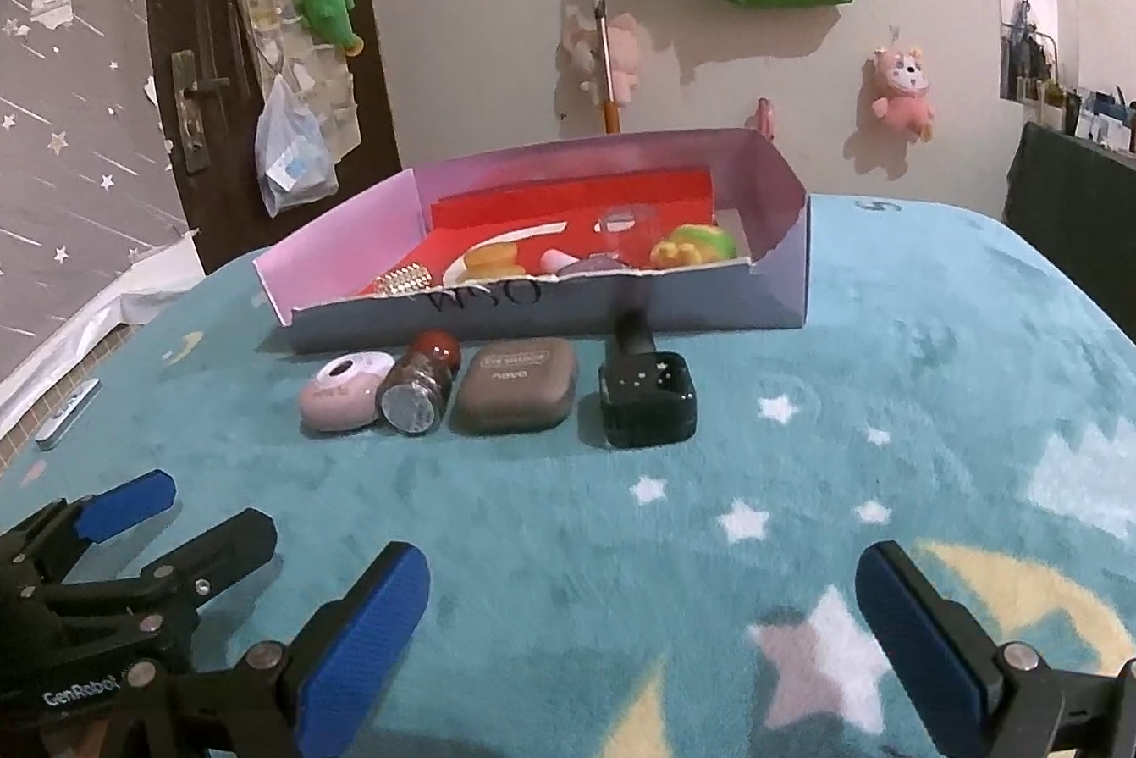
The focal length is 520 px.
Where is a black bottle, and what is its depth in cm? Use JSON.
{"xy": [646, 386], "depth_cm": 18.6}
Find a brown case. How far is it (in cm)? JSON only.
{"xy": [515, 386], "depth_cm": 19.9}
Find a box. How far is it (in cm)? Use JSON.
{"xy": [547, 310], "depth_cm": 24.4}
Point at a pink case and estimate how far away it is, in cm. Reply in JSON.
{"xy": [341, 392], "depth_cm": 20.2}
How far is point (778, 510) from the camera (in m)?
0.159
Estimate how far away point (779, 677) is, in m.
0.114
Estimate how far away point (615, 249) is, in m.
0.348
